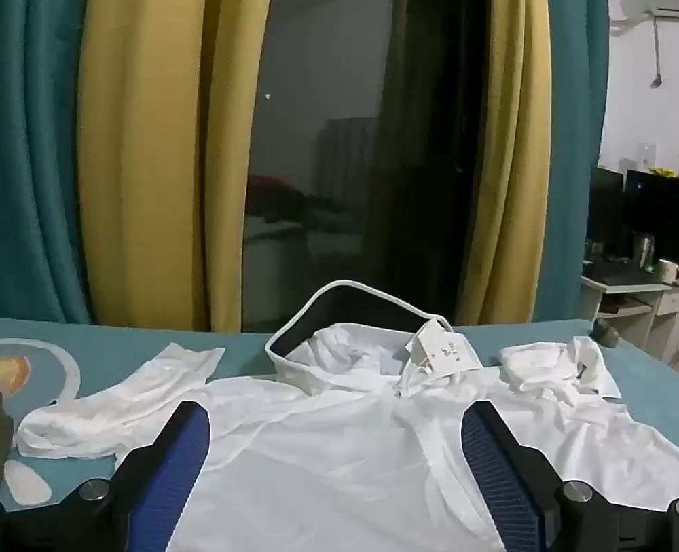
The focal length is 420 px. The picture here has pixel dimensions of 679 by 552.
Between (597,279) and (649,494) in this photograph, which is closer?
(649,494)

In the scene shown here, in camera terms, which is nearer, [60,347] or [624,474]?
[624,474]

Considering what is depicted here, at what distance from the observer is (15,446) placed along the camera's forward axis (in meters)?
0.294

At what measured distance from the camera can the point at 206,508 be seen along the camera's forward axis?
289 millimetres

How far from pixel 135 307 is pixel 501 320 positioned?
88.0 centimetres

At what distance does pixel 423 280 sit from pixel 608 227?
3.070ft

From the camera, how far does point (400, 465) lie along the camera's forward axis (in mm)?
365

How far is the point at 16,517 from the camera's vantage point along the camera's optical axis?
0.190ft

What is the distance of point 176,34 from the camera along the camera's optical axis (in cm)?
52.4

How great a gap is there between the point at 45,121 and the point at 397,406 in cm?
60.4

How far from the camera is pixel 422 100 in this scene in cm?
122.1

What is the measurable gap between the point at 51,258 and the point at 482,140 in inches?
41.01

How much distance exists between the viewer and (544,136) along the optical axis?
0.955m

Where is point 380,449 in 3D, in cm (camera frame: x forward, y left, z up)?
(38.7, -4.1, -17.0)

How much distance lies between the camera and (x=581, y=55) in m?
1.039

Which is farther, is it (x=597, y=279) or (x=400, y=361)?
(x=597, y=279)

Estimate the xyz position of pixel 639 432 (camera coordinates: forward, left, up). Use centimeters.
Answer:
(38.9, -36.6, -18.5)

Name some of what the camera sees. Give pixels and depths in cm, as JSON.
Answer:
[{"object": "paper tag", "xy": [443, 355], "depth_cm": 55.1}, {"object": "white hooded jacket", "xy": [326, 493], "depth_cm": 32.4}]
